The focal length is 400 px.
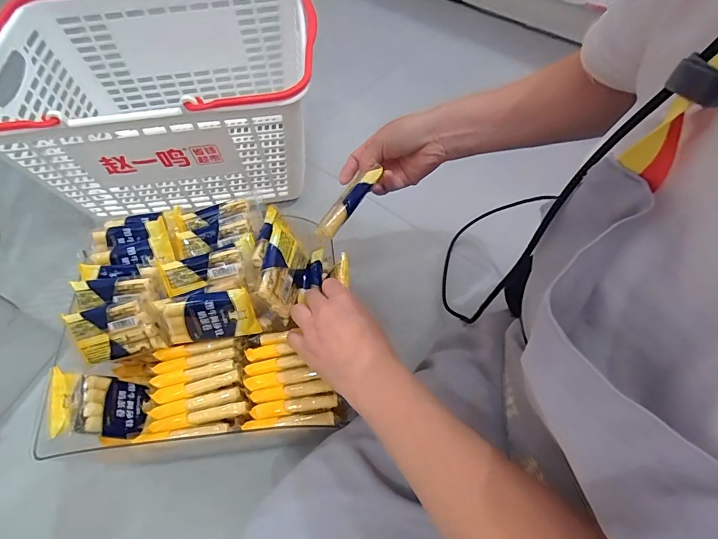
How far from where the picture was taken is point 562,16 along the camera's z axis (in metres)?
0.87

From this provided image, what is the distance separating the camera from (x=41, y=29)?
0.68m

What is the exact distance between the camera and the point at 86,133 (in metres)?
0.51

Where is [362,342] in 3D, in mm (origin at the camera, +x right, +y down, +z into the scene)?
(3, 63, 346)

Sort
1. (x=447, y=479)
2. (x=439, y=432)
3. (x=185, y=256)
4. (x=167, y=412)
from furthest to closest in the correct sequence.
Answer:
(x=185, y=256), (x=167, y=412), (x=439, y=432), (x=447, y=479)

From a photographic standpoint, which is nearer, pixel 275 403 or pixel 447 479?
pixel 447 479

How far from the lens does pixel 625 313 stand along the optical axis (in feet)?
0.77

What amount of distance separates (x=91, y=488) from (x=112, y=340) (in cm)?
21.8

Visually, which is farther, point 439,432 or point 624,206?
point 439,432

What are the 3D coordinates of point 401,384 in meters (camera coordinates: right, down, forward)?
(0.033, 0.089, 0.315)

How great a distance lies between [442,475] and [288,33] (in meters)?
0.78

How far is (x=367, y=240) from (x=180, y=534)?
0.48 m

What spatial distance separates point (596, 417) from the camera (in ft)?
0.63

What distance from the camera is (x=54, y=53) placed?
2.337 feet

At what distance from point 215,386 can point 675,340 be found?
39.4cm

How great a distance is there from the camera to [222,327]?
0.43 metres

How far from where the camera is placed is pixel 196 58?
0.78 metres

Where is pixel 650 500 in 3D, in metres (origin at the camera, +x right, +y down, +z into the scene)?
(0.123, 0.098, 0.174)

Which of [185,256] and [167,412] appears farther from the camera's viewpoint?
[185,256]

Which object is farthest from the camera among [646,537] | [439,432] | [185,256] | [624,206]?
[185,256]

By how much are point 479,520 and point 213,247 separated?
38.3cm

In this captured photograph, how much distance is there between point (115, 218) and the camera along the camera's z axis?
2.295 ft

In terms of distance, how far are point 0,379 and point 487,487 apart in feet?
2.10
